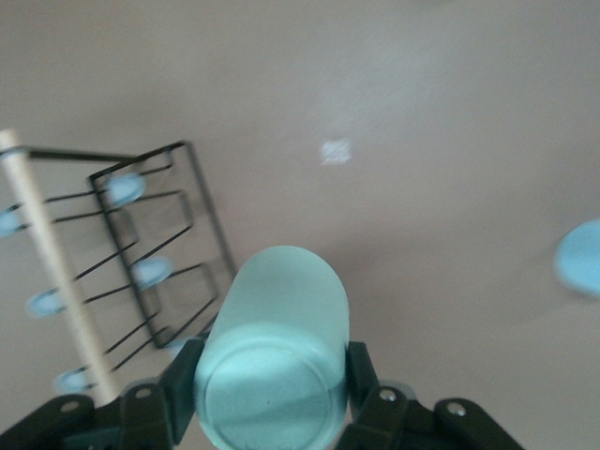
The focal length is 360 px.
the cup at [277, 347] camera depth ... 5 inches.
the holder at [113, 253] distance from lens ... 18 inches.
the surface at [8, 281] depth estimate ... 18 inches.
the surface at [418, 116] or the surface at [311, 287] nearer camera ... The surface at [311, 287].
